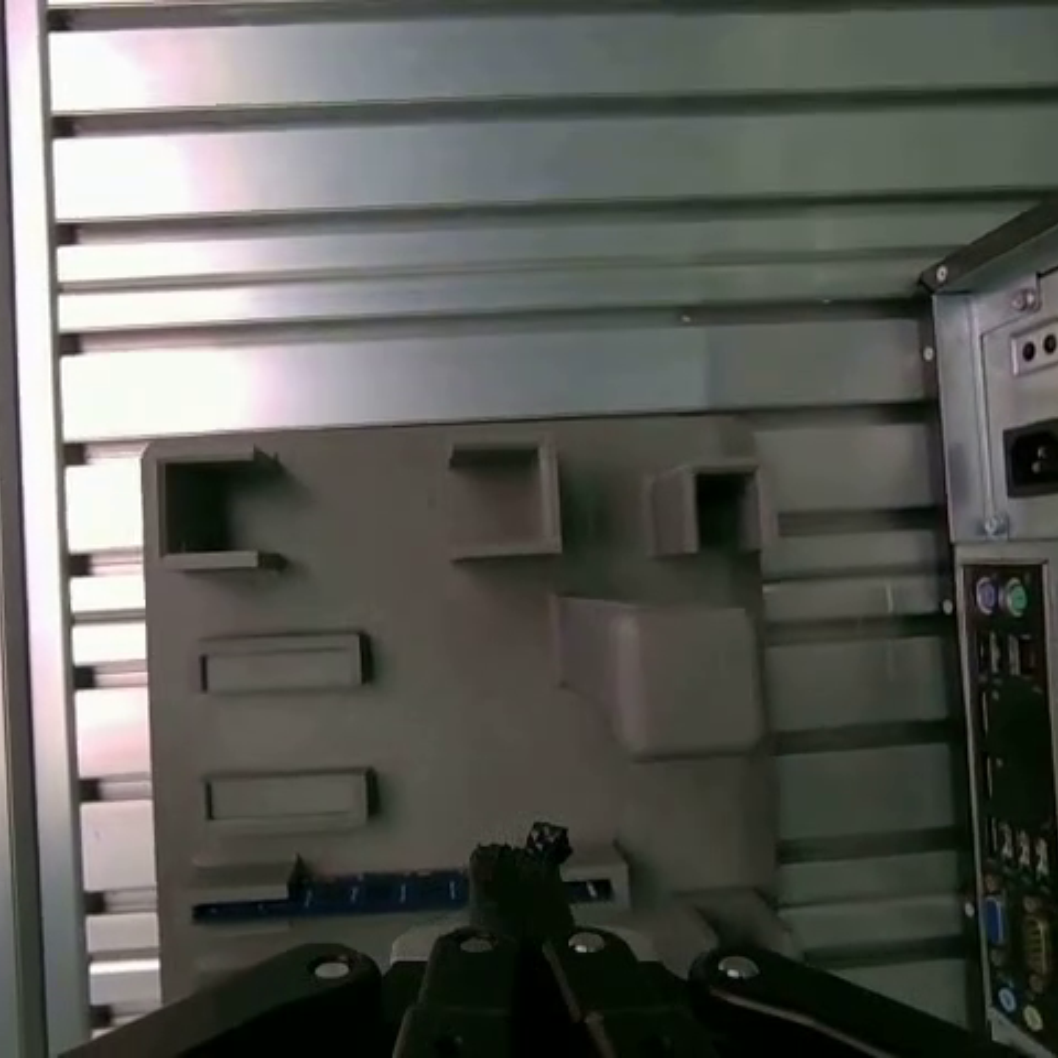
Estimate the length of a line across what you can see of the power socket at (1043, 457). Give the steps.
Physical span ~ 2.4 cm
Opposite edges: (1039, 423), (1049, 495)
Span in pixels = sqrt((1049 - 1039)**2 + (495 - 423)**2) = 73 px
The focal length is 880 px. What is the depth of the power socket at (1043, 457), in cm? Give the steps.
Distance from the camera = focal length * physical span / span in pixels = 880 * 2.4 / 73 = 28.9 cm
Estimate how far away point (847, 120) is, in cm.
32.5
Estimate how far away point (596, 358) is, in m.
0.317
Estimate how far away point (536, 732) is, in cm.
30.6
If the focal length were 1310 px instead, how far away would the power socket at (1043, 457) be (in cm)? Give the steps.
Distance from the camera = focal length * physical span / span in pixels = 1310 * 2.4 / 73 = 43.1 cm
